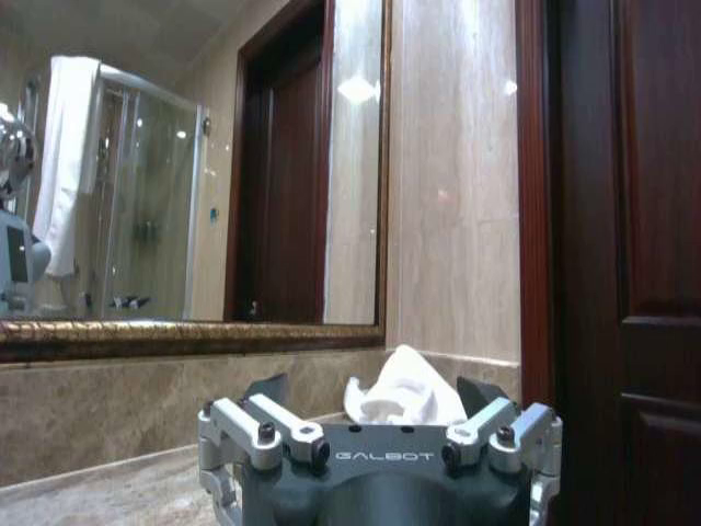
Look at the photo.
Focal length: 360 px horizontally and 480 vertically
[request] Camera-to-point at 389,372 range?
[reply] 0.83 m.
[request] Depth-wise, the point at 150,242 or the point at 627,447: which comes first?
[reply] The point at 627,447.
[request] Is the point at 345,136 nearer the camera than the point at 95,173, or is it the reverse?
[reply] The point at 345,136.
